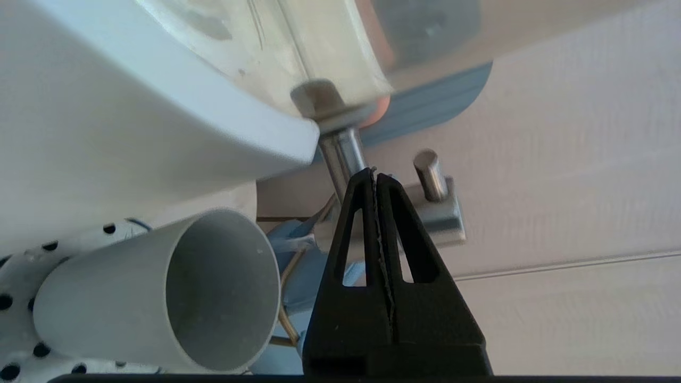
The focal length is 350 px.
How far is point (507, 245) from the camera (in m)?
1.025
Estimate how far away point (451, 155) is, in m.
0.985
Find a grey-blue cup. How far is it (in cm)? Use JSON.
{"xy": [160, 298], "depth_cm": 13.6}
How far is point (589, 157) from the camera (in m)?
0.878
